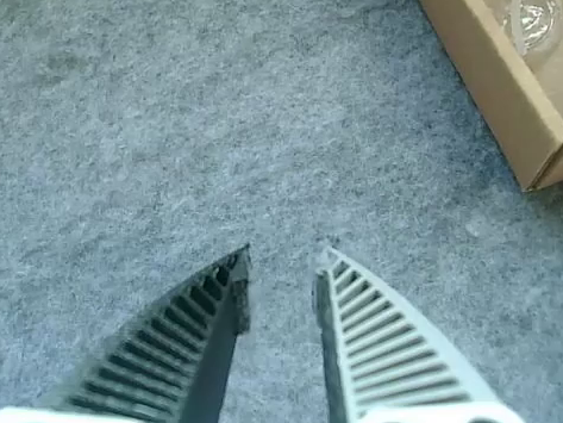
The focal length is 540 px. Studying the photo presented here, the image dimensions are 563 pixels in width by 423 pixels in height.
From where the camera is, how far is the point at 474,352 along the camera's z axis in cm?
18.1

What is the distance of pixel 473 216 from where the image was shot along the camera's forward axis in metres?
0.19

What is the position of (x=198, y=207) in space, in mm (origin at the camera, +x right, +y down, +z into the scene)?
(-33, -1, 213)

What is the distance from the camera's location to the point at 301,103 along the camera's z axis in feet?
0.72

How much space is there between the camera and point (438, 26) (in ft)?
0.70

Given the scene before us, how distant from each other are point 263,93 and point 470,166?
8.7 centimetres

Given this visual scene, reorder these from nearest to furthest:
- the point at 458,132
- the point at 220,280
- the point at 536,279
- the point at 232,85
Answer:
1. the point at 220,280
2. the point at 536,279
3. the point at 458,132
4. the point at 232,85

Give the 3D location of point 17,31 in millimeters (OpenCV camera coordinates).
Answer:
(-131, -89, 259)

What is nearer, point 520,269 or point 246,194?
point 520,269

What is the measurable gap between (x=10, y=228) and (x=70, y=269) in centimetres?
3.6

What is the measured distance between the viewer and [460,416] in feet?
0.26

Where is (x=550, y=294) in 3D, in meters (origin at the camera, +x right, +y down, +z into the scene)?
(0.088, 0.027, 0.182)

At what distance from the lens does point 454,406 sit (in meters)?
0.08

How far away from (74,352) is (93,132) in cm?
9.2

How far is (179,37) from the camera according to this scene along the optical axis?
0.24 m

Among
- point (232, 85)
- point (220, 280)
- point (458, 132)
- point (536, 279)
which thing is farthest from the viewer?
point (232, 85)

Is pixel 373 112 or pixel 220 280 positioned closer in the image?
pixel 220 280

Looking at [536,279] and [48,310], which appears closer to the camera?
[536,279]

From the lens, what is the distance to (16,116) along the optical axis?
0.796ft

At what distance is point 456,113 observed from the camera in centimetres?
20.8

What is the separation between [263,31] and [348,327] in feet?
0.55

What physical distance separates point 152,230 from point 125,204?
0.02 meters

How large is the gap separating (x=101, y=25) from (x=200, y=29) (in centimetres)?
5.0
